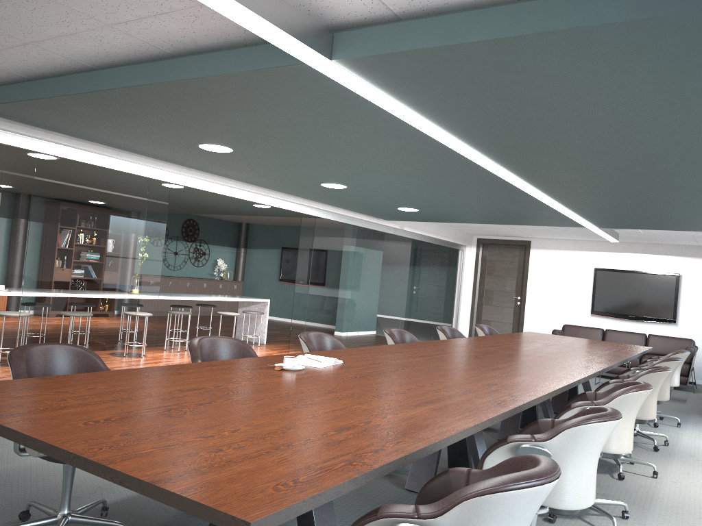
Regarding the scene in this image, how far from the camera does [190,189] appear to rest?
7.26 meters

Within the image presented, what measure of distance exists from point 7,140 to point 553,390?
13.0ft

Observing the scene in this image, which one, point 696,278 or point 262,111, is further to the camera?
point 696,278

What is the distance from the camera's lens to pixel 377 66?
246 centimetres

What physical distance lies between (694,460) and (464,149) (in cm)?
315

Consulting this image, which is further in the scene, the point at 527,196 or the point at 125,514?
the point at 527,196

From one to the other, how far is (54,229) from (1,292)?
60 cm

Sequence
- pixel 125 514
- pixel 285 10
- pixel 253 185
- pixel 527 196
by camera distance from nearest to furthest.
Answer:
pixel 285 10
pixel 125 514
pixel 527 196
pixel 253 185

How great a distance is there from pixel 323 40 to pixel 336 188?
3.65 meters

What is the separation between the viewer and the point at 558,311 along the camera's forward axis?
10.8m

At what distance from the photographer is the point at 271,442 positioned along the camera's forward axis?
5.40 feet

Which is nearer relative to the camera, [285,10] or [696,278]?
[285,10]

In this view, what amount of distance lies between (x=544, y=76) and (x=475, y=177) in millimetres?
2345

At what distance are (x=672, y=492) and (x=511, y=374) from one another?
1464mm

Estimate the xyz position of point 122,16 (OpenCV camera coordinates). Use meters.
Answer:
(-0.98, -1.06, 2.60)

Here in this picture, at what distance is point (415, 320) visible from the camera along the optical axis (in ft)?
33.1

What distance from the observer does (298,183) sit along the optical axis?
19.6ft

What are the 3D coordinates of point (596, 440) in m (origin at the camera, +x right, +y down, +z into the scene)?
(0.90, 0.65, 2.22)

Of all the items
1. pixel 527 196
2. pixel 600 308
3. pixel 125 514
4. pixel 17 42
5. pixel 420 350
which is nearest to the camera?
pixel 125 514

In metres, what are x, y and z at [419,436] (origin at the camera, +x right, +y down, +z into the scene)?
(0.21, 0.53, 1.86)

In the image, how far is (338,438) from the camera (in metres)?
1.75

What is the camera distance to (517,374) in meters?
3.49

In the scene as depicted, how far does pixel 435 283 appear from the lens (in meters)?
10.7
